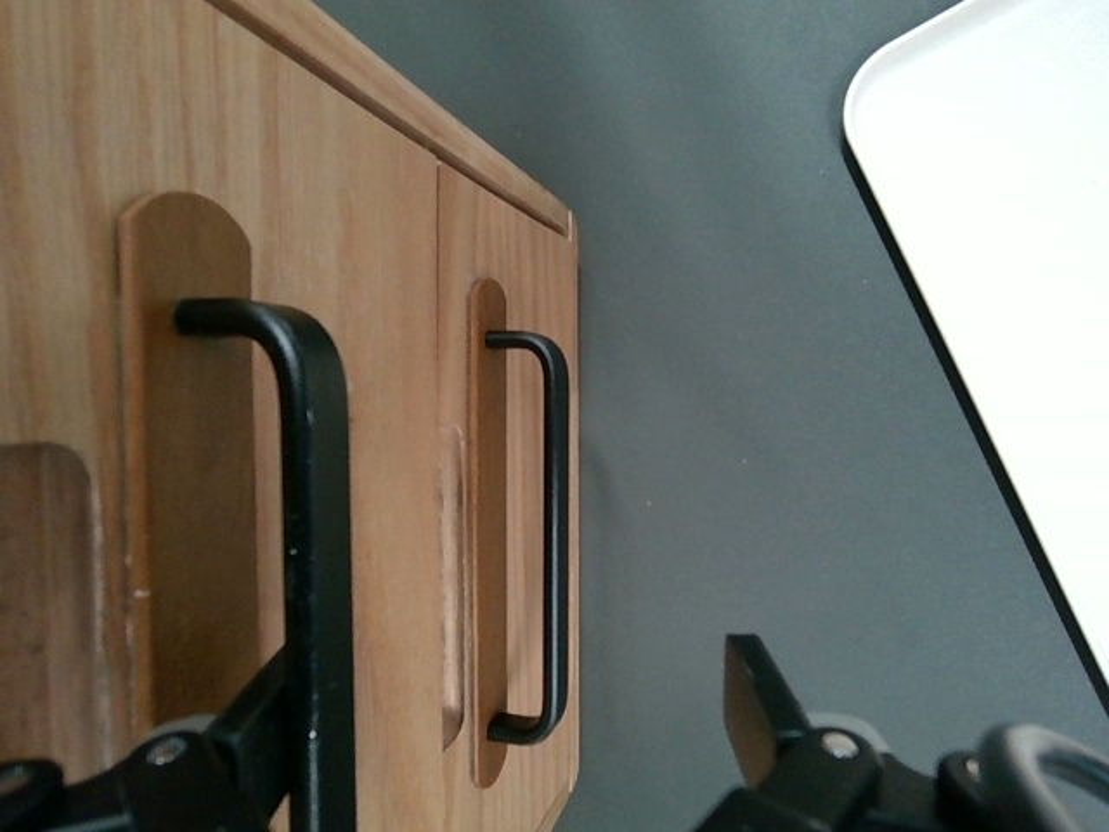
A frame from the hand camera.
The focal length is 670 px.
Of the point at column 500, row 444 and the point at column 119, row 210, the point at column 500, row 444 is lower.
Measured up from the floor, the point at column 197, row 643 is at 279 mm.
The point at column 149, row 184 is 282 mm above the floor.
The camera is 378 mm above the floor.
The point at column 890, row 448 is 0 mm above the floor.
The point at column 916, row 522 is 0 mm above the floor.
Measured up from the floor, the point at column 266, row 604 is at 260 mm.
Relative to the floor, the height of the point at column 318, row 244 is 231 mm.
